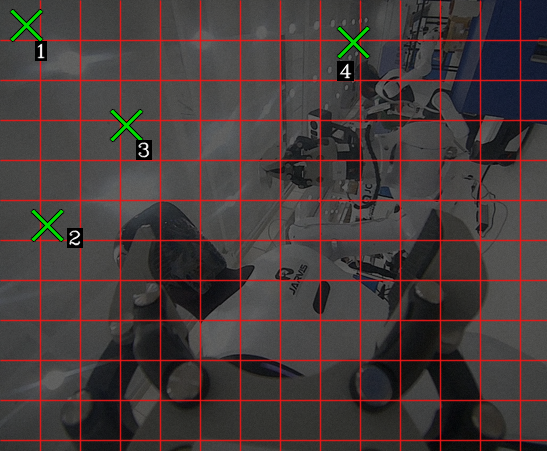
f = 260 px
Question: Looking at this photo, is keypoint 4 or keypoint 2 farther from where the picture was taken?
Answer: keypoint 4

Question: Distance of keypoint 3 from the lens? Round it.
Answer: 3.3 m

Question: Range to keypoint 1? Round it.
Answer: 2.2 m

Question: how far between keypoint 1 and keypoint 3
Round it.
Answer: 1.4 m

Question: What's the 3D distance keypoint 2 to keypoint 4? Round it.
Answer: 9.1 m

